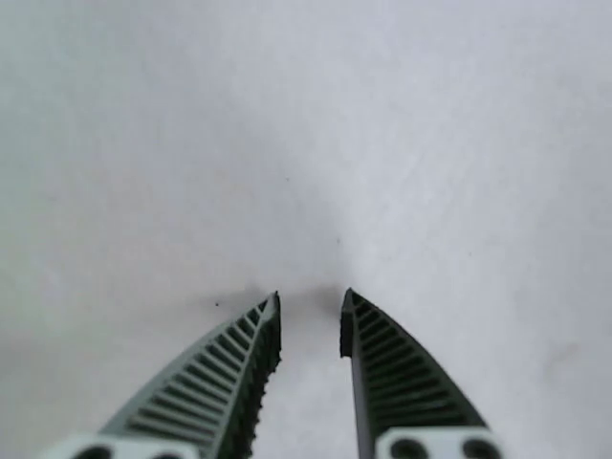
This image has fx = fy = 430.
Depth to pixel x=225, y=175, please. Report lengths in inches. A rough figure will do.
5in.
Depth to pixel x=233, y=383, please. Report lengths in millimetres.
89mm.
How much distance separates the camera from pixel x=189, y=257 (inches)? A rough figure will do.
5in.
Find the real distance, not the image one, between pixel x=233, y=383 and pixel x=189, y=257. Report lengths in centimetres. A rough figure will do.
4cm.
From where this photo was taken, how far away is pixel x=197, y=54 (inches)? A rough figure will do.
5in.
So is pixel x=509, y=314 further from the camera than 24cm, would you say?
No.
